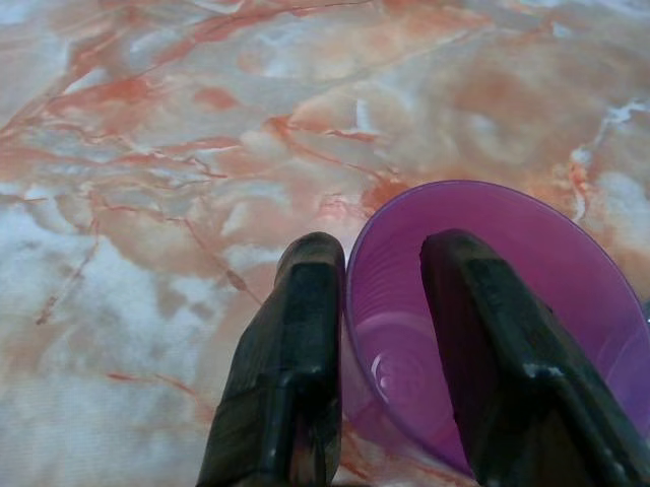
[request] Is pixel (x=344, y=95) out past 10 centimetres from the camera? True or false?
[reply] True.
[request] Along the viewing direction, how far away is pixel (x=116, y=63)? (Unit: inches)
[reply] About 10.6 inches.
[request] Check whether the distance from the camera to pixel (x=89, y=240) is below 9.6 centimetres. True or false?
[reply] False.
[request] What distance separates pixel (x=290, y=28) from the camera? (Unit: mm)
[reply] About 306 millimetres.
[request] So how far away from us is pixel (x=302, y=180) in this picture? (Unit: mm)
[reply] About 229 millimetres.
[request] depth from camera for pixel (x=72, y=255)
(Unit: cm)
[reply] About 19.2 centimetres.
